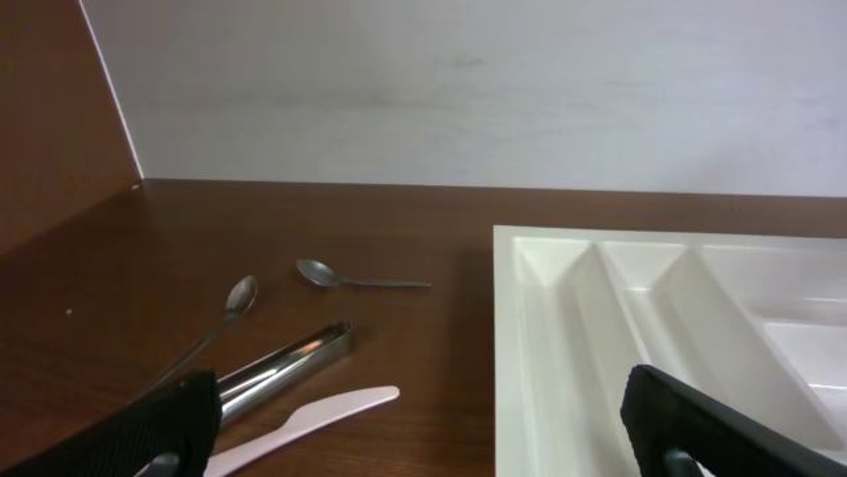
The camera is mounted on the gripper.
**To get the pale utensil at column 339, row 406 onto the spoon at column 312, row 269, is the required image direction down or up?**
up

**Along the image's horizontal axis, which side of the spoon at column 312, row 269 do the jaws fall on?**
right

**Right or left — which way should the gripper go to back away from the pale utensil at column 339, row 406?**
right

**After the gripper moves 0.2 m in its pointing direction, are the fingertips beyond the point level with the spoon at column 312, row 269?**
no

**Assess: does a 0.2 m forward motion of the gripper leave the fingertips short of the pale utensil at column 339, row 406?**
no

